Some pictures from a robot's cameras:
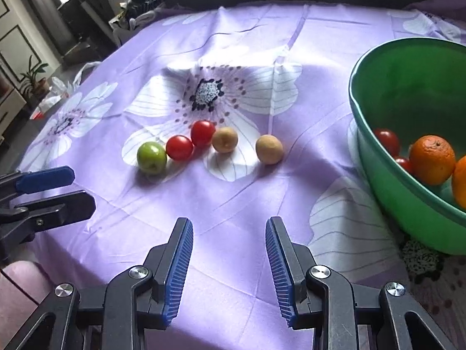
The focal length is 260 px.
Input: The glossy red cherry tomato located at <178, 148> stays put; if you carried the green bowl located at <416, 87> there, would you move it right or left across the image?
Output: left
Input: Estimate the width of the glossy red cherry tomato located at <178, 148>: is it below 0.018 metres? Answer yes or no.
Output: no
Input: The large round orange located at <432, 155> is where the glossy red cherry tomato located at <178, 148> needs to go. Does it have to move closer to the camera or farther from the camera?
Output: closer
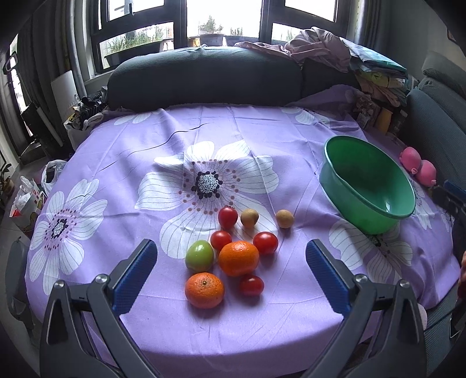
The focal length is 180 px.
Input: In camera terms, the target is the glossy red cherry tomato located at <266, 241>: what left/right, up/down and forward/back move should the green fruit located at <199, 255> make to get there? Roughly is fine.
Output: right: 0.08 metres; up: 0.01 metres; forward: 0.02 metres
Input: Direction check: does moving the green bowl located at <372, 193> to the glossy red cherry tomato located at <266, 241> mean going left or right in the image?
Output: left
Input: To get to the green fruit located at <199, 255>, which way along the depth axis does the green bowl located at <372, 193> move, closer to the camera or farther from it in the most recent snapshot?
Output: closer
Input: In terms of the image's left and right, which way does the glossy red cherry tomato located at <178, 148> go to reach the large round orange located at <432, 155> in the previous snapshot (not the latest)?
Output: right
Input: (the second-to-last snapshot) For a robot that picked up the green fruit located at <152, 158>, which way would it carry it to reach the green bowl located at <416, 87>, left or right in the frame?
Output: right
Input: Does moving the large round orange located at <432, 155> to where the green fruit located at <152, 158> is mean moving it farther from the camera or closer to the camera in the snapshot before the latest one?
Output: farther
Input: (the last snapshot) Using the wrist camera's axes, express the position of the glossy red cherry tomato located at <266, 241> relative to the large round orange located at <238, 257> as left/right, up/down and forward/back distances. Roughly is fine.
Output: right: 0.03 metres; up: 0.01 metres; forward: 0.03 metres
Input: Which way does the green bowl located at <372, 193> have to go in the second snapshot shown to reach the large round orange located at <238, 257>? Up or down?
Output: down
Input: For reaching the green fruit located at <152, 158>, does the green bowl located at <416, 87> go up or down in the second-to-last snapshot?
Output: down
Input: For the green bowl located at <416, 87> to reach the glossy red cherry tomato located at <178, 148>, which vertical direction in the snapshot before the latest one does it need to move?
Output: down
